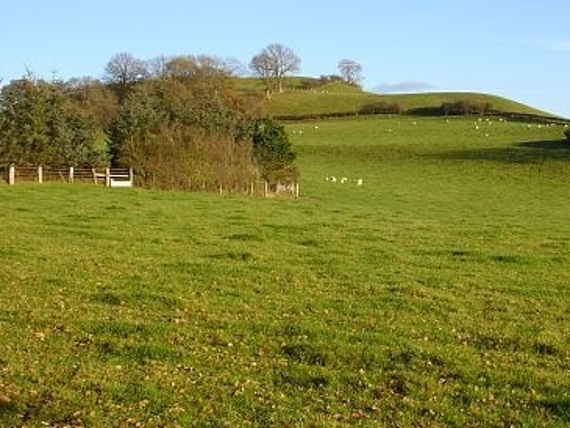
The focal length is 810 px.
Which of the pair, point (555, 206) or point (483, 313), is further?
point (555, 206)

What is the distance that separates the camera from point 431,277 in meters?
19.2

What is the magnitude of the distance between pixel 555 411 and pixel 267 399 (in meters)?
3.58

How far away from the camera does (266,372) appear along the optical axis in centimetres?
1103

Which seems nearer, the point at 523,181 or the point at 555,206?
the point at 555,206

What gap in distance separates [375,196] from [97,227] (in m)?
34.7

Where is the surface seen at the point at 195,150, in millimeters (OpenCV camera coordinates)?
(-5576, -4011, 51960)

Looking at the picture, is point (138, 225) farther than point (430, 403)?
Yes

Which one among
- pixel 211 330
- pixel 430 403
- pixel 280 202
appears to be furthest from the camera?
pixel 280 202

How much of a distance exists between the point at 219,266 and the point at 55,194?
73.3 ft

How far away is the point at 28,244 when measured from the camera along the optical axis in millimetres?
21530

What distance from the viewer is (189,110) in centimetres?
5804

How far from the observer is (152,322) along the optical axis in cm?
1339

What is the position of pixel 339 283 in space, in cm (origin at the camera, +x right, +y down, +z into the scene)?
(121, 154, 1785)

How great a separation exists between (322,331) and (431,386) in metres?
2.79

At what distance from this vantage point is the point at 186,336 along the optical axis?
1271 centimetres

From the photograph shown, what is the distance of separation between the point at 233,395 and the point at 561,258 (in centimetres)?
1583

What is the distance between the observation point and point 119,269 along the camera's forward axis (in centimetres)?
1842

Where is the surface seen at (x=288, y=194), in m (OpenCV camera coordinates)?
(0.25, -1.35, 56.30)

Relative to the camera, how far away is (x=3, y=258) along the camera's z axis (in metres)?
19.0

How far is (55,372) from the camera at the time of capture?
1067 cm

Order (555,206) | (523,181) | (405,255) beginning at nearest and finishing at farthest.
1. (405,255)
2. (555,206)
3. (523,181)

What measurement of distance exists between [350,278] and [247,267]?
2.51m
